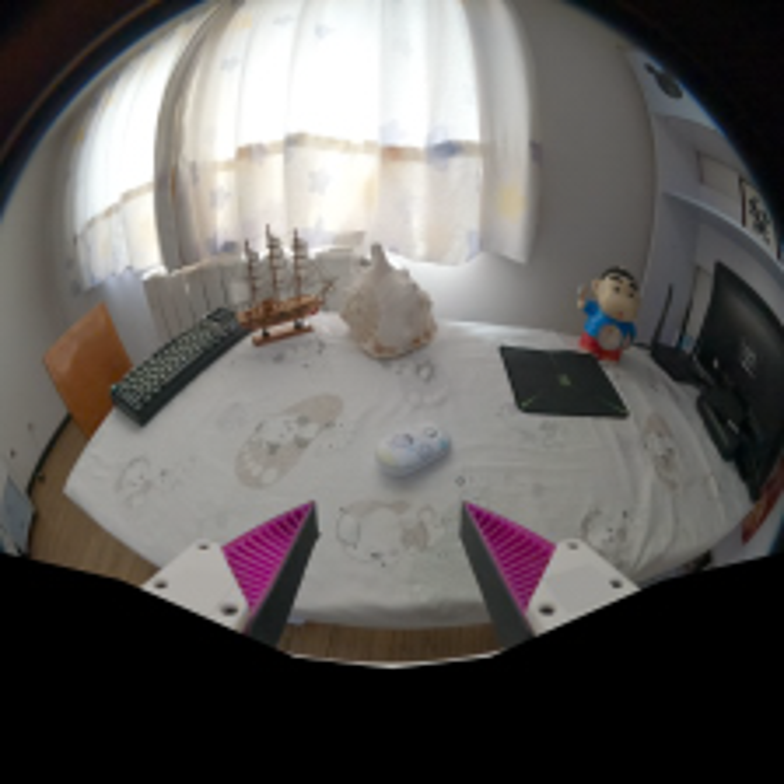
range to the black keyboard: 464 millimetres
the white shell-like ornament width, estimated: 175 millimetres
est. distance the blue figurine at (614, 313) to the white shell-like ornament at (386, 309): 482 millimetres
nearer to lens (the pale patterned tablecloth / the blue figurine): the pale patterned tablecloth
measured depth of the small white mouse: 368 millimetres
the black square mouse mat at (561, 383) range from camera: 520 millimetres
camera depth of the model ship: 527 millimetres
